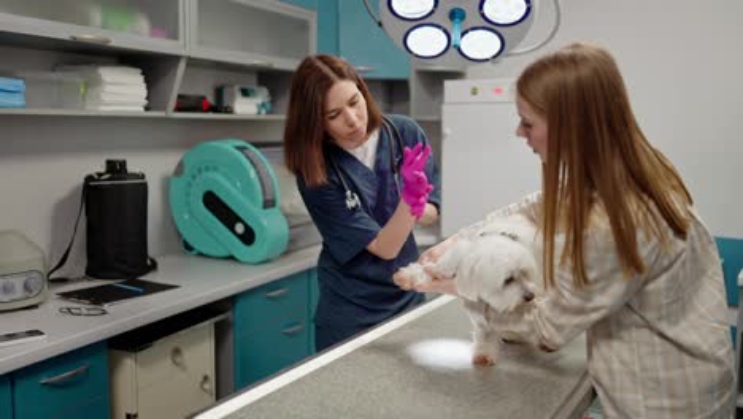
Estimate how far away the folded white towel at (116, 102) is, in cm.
249.6
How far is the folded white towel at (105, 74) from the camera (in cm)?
246.9
